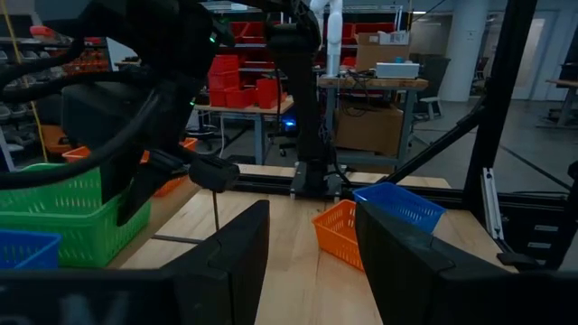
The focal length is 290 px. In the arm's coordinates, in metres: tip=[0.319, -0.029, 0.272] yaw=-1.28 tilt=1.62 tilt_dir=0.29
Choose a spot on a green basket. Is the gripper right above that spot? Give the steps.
Green basket: at (51, 217)
Going straight down, the gripper lands: below the image
Gap right in the image ≈ -0.218 m
Gap up in the image ≈ 0.130 m
Image right, in the arm's axes = (cos(yaw), sin(yaw)) = (cos(-1.28), sin(-1.28)) = (0.287, -0.958)
Image up, in the arm's axes = (-sin(yaw), cos(yaw)) = (0.958, 0.287)
Move = gap right × image right + gap up × image up = -0.218 × (0.287, -0.958) + 0.130 × (0.958, 0.287) = (0.062, 0.246) m
Goal = tip + move = (0.319, -0.029) + (0.062, 0.246) = (0.381, 0.217) m
Distance to move = √(0.062² + 0.246²) = 0.254 m
Lined up (within 0.02 m)? 0.254 ≥ 0.02, so no
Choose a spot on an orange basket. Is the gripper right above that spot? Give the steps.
Orange basket: at (340, 240)
Going straight down, the gripper lands: below the image
Gap right in the image ≈ 0.081 m
Gap up in the image ≈ 0.336 m
Image right, in the arm's axes = (cos(yaw), sin(yaw)) = (cos(-1.28), sin(-1.28)) = (0.287, -0.958)
Image up, in the arm's axes = (-sin(yaw), cos(yaw)) = (0.958, 0.287)
Move = gap right × image right + gap up × image up = 0.081 × (0.287, -0.958) + 0.336 × (0.958, 0.287) = (0.345, 0.019) m
Goal = tip + move = (0.319, -0.029) + (0.345, 0.019) = (0.664, -0.010) m
Distance to move = √(0.345² + 0.019²) = 0.346 m
Lined up (within 0.02 m)? 0.346 ≥ 0.02, so no
